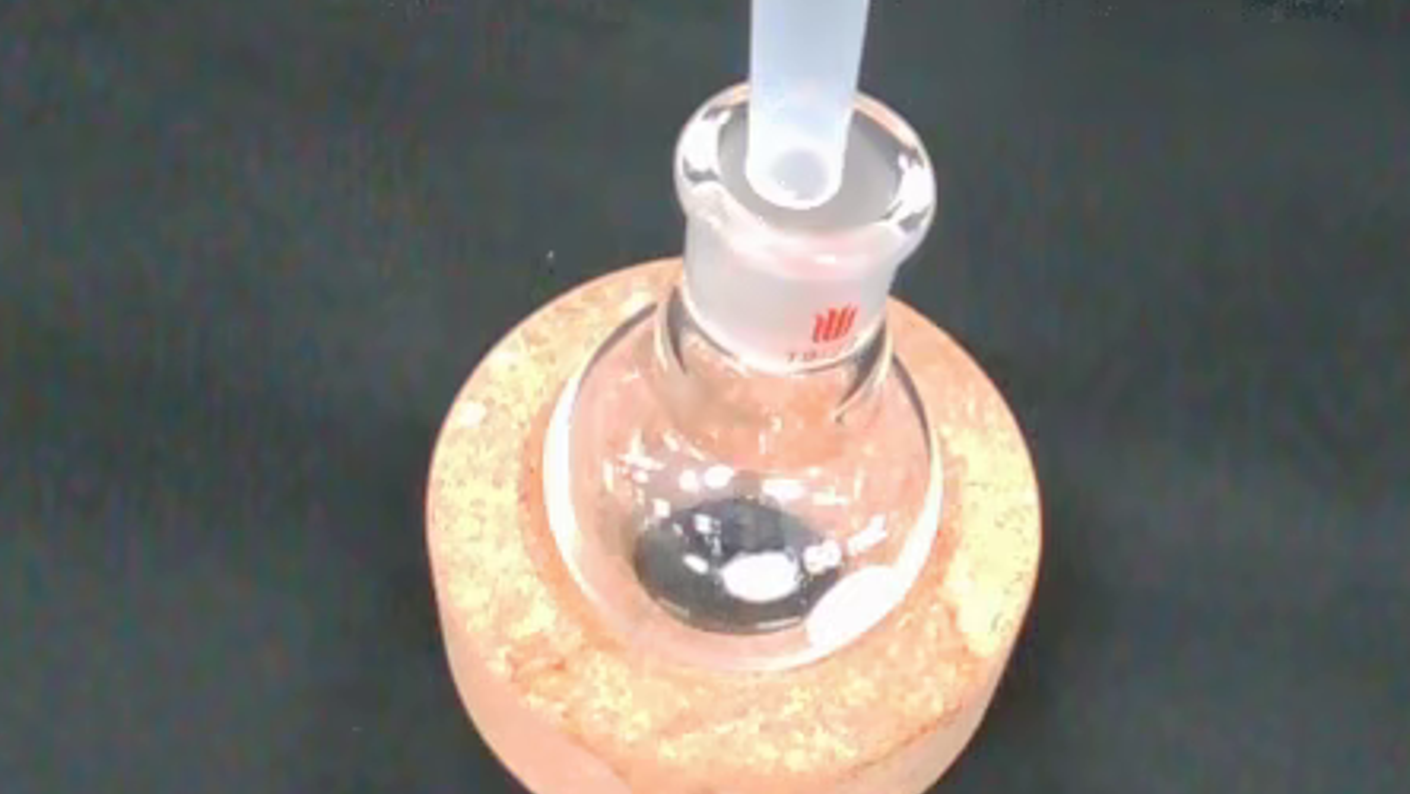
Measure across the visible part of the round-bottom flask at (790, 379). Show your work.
True size: about 4.1 cm
Endpoints: (576, 379), (909, 379)
Apparent size = 909 - 576 = 333 px
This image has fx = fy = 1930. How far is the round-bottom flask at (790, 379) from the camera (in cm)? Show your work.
Distance from the camera = focal length * true size / apparent size = 1930 * 4.1 / 333 = 23.8 cm
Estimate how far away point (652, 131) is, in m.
0.31
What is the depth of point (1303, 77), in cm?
34.5
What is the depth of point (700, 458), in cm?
22.9
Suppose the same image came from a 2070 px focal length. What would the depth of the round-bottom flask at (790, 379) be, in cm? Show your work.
Distance from the camera = focal length * true size / apparent size = 2070 * 4.1 / 333 = 25.5 cm
